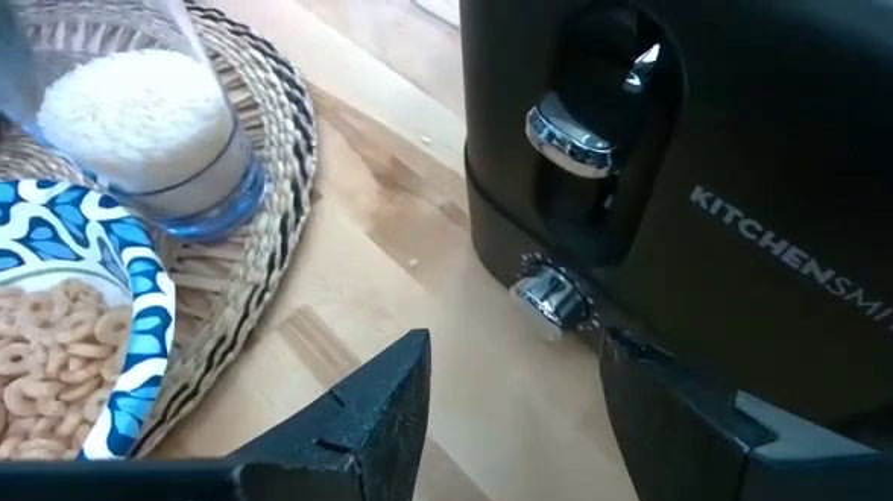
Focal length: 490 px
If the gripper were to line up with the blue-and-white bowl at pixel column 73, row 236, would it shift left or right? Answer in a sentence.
I'd say left.

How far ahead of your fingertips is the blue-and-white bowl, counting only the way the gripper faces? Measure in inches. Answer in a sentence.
That'd be 4.4 in.

